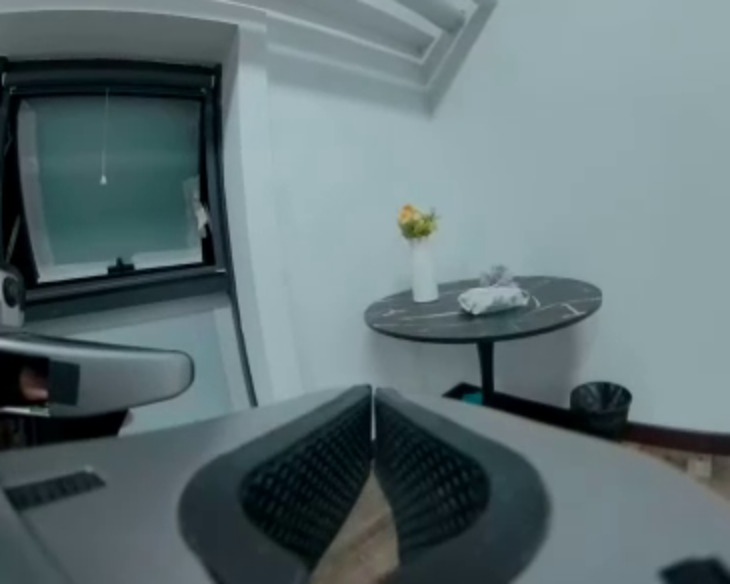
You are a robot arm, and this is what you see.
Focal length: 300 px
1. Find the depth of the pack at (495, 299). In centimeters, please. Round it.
It's about 82 cm away.
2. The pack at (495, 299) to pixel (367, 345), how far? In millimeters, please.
roughly 611 mm
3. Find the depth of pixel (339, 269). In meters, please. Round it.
Pixel (339, 269) sits about 1.17 m away.
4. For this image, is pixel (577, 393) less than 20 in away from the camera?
No.
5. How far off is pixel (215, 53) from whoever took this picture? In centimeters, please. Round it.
92 cm from the camera.
